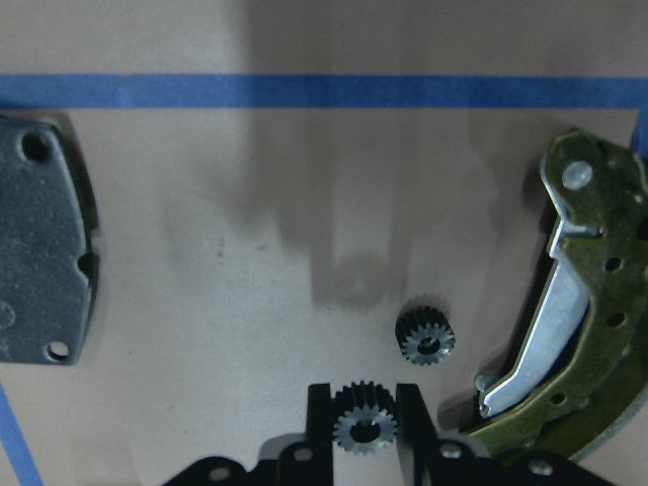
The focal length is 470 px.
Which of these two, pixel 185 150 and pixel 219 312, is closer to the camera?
pixel 185 150

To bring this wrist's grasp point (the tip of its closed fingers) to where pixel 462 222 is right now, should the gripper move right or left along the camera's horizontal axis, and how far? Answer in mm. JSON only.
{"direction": "right", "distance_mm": 37}

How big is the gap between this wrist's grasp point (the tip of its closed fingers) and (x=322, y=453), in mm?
50

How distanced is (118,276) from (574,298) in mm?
166

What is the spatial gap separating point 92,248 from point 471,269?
0.14 metres

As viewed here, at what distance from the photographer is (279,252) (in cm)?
17.0

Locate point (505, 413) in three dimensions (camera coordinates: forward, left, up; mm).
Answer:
(200, -76, -72)

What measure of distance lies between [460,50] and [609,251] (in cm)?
8.6

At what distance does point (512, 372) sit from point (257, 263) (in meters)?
0.11

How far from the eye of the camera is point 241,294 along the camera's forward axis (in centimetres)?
17.7

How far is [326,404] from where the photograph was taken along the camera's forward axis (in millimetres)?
140

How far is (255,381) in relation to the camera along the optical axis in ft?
0.65

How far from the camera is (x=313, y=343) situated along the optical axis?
0.19 meters

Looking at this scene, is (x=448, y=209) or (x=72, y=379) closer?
(x=448, y=209)

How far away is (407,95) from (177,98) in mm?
71

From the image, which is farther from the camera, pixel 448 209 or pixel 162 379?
pixel 162 379

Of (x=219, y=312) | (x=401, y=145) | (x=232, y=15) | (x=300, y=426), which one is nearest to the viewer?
(x=232, y=15)

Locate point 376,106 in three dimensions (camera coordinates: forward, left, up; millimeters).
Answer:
(148, -16, 44)

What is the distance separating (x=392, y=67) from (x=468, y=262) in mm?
78

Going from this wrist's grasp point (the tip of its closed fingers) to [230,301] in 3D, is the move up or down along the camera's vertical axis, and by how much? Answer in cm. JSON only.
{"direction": "up", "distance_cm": 3.6}

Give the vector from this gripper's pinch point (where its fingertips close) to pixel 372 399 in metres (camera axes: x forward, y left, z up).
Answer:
(-0.017, -0.001, 0.010)

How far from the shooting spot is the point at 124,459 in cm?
21.2

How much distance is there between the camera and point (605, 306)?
17.2cm

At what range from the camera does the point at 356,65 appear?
14.2 cm

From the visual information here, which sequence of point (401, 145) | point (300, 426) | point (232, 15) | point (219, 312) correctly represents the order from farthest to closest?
1. point (300, 426)
2. point (219, 312)
3. point (401, 145)
4. point (232, 15)

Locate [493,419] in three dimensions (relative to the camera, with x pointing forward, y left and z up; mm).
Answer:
(201, -71, -75)

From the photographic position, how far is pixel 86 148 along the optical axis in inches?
5.74
